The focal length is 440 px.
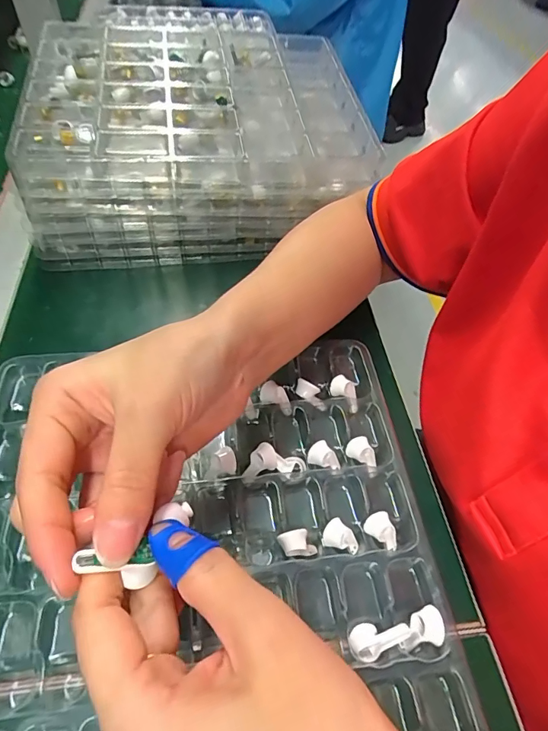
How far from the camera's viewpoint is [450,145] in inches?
10.62

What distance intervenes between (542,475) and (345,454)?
11.0 centimetres

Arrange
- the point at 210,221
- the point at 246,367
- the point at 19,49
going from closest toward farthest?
the point at 246,367 → the point at 210,221 → the point at 19,49

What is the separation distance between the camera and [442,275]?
29.0 centimetres

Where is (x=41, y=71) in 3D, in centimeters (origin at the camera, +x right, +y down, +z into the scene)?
(-23.2, -29.3, 43.8)

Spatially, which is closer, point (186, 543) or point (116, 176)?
point (186, 543)

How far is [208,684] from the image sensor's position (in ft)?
0.409

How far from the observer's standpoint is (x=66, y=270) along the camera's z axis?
38.9 centimetres

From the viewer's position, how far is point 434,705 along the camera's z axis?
0.210 m

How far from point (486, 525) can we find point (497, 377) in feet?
0.245

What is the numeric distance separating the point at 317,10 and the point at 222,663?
1.024 m

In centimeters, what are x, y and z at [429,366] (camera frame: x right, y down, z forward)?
(10.9, 0.1, 31.0)

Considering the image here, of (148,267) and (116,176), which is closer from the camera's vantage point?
(116,176)

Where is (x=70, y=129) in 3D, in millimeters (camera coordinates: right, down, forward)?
(-169, -195, 363)

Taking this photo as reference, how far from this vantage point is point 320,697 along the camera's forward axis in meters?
0.123

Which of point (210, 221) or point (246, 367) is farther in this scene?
point (210, 221)

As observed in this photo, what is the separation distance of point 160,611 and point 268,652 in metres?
0.045

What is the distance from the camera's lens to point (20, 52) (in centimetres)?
85.7

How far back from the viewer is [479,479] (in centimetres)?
22.8

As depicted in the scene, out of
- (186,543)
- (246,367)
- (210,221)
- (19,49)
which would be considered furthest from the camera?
(19,49)

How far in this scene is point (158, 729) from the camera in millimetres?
111

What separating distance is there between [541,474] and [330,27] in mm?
961

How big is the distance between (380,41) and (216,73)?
624mm
